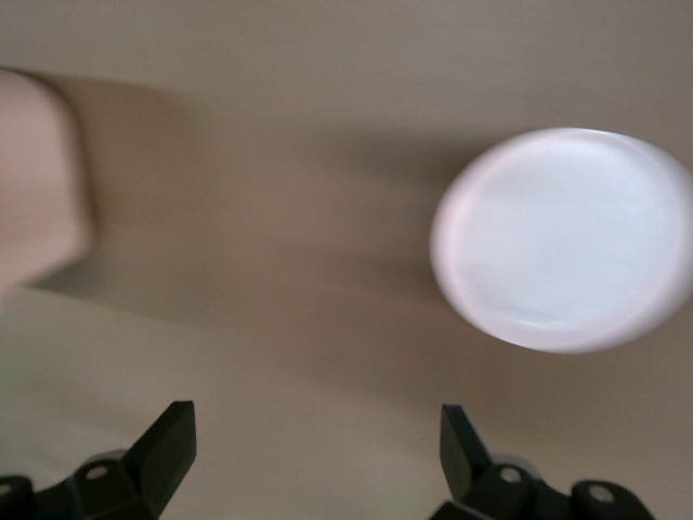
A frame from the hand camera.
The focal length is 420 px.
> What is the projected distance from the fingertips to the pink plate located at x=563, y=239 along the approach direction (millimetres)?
189 millimeters.
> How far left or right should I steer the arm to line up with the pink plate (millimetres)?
Right by 191 millimeters.
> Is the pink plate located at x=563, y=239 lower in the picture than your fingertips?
No.
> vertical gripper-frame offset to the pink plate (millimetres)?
Up by 56 millimeters.
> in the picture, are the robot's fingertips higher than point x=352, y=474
Yes.
